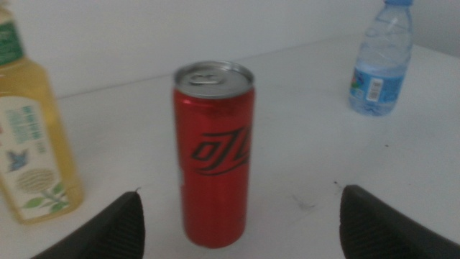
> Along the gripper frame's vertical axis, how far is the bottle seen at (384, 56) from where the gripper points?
Approximately 5 millimetres up.
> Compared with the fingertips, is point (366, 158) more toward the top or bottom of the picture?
Point (366, 158) is closer to the top edge than the fingertips.
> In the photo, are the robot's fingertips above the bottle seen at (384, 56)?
No.
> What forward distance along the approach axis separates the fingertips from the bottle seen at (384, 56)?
The bottle seen at (384, 56) is 308 millimetres ahead.
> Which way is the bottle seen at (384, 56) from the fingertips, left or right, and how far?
188 millimetres right, roughly.
